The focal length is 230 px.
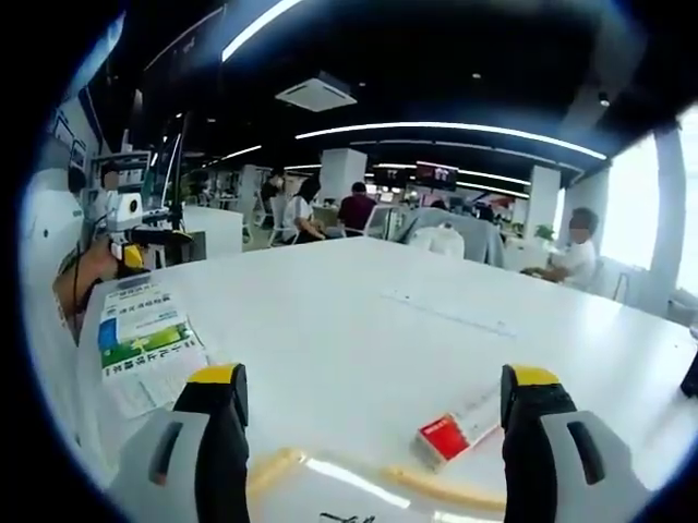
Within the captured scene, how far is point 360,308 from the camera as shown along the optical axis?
1.355ft

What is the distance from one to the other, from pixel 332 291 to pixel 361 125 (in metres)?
4.253

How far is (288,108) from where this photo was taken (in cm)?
317.9

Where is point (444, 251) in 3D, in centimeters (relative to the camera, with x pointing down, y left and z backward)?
(-6.7, -34.3, -105.9)

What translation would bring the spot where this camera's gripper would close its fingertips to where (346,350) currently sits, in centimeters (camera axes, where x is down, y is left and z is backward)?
(5.7, 4.5, -16.2)

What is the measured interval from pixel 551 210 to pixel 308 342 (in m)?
6.018

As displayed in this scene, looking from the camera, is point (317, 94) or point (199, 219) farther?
point (317, 94)

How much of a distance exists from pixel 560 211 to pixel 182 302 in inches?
244.82

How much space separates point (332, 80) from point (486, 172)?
13.234 ft

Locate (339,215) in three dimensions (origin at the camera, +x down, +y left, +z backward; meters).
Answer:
(-0.639, 0.407, -2.888)

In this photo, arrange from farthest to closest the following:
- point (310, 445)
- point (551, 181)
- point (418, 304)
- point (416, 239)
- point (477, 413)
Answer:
point (551, 181) → point (416, 239) → point (418, 304) → point (477, 413) → point (310, 445)

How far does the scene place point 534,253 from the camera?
249.2 centimetres

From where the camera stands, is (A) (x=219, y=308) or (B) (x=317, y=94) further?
(B) (x=317, y=94)

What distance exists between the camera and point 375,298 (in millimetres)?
466

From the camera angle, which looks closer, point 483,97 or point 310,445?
point 310,445

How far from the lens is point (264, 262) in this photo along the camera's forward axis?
0.599 metres

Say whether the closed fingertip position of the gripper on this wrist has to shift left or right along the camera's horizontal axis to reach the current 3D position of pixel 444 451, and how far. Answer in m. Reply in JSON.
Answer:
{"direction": "right", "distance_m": 0.045}

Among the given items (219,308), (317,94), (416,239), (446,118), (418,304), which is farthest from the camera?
(446,118)

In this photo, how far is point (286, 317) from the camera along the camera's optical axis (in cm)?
34.6

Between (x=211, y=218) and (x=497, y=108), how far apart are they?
387.5cm

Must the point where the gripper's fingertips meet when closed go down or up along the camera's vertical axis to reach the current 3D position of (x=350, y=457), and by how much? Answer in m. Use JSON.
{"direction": "down", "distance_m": 0.101}

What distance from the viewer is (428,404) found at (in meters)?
0.207

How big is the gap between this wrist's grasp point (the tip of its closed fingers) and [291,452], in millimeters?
123

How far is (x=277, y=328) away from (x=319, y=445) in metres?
0.199

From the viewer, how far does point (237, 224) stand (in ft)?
6.056

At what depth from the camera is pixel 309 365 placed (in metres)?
0.249

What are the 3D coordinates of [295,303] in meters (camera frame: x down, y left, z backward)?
(0.069, 0.138, -0.397)
